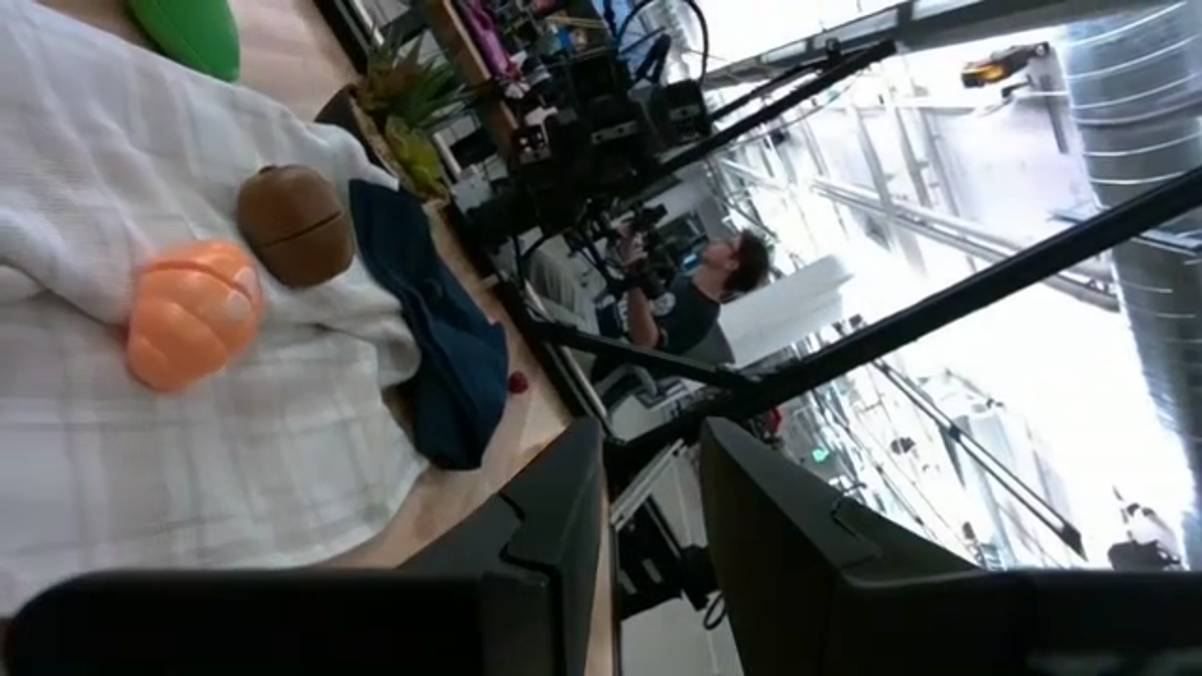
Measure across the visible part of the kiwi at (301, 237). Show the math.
True size ≈ 6.6 cm
Endpoints: (266, 168), (324, 282)
Apparent size = sqrt((324 - 266)^2 + (282 - 168)^2) = 128 px
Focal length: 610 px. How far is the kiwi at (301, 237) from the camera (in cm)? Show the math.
Depth = focal length * true size / apparent size = 610 * 6.6 / 128 = 31.5 cm
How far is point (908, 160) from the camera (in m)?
4.089
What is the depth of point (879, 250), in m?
4.455
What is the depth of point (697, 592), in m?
0.929
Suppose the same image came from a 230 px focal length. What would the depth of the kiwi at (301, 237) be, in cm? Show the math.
Depth = focal length * true size / apparent size = 230 * 6.6 / 128 = 11.9 cm
